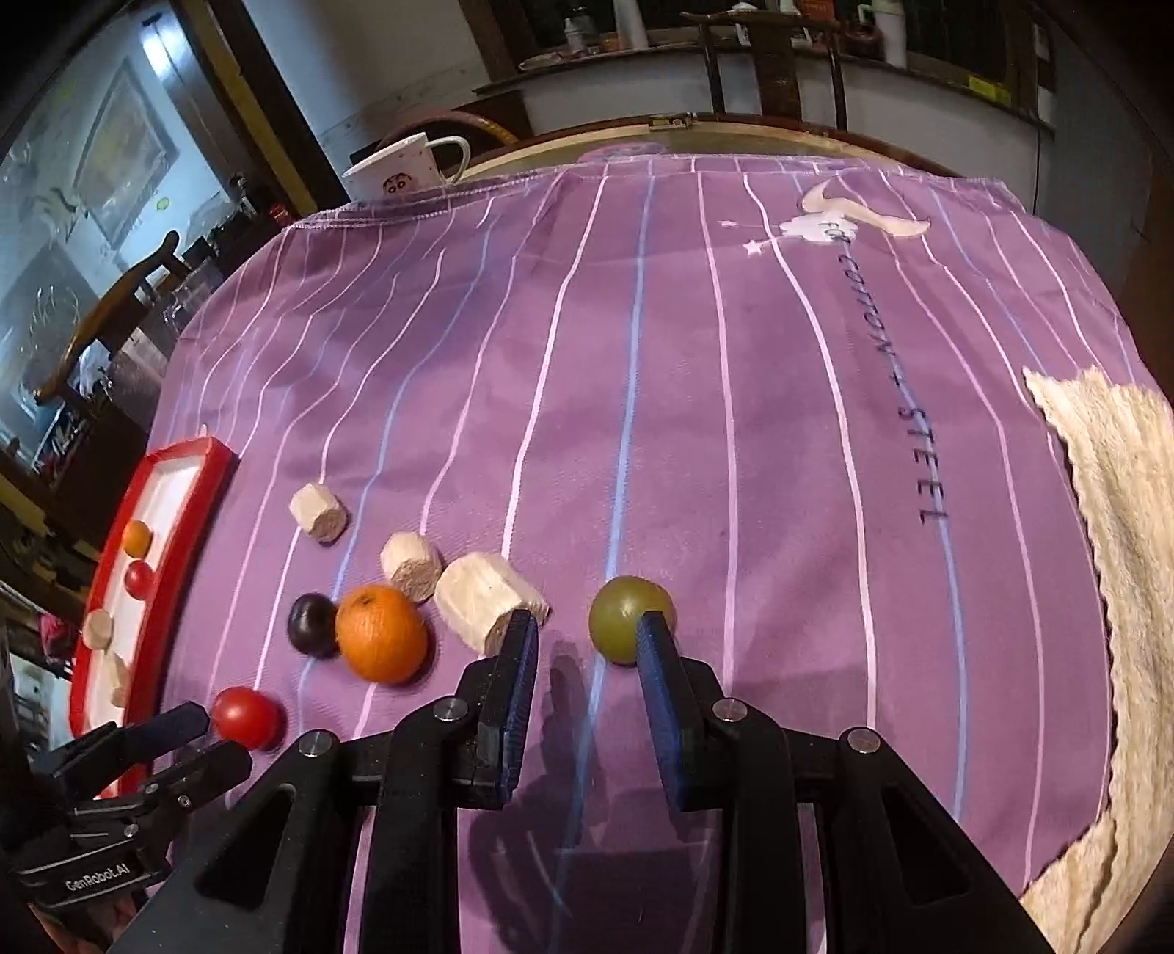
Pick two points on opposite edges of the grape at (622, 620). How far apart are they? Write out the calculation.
Actual size ≈ 2.7 cm
Opposite edges: (595, 648), (659, 585)
Size in pixels = √((659 − 595)² + (648 − 585)²) = 90 px
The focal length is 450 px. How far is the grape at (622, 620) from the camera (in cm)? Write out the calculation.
Distance = focal length × actual size / size in pixels = 450 × 2.7 / 90 = 13.5 cm
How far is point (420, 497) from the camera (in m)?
0.196
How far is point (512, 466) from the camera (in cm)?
19.0
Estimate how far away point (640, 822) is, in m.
0.112
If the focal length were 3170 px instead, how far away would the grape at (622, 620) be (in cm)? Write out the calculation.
Distance = focal length × actual size / size in pixels = 3170 × 2.7 / 90 = 95.1 cm
